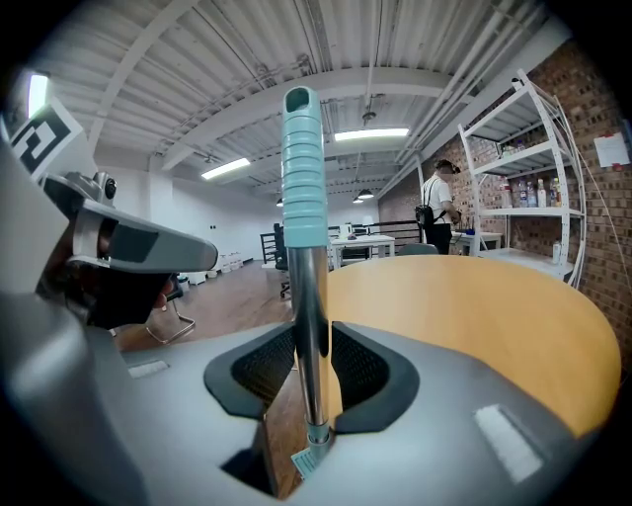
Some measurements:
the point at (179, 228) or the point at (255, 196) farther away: the point at (255, 196)
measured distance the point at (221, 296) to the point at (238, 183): 4.2 meters
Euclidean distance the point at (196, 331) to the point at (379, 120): 4.4 meters
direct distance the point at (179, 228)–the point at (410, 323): 4.3 meters
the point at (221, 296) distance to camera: 2.3 meters
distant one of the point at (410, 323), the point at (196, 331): the point at (196, 331)
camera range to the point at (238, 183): 4.7 meters
